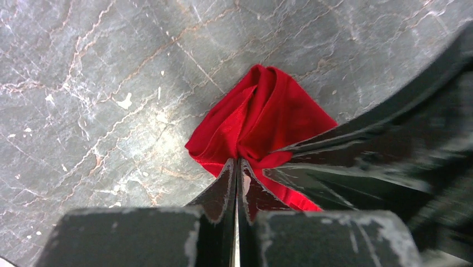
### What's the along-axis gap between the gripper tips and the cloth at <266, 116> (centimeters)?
2.7 centimeters

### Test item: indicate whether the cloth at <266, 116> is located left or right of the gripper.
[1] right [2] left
1

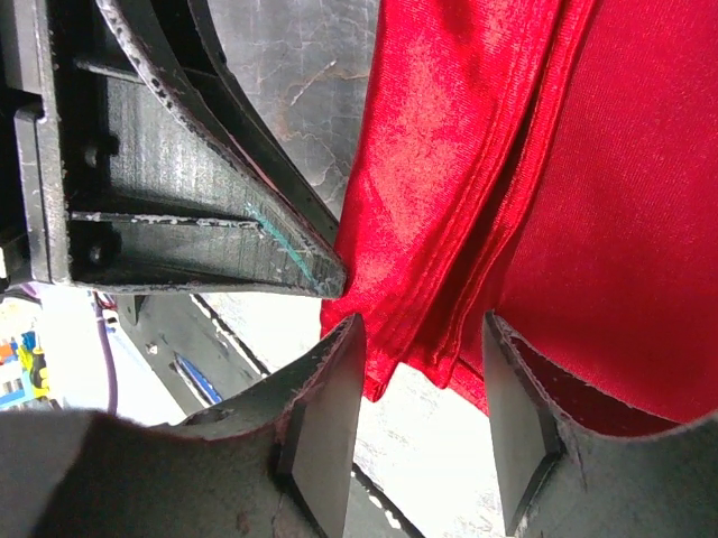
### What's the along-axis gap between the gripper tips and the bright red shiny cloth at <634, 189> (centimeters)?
0.8 centimeters

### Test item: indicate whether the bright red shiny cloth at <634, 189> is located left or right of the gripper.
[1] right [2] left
1

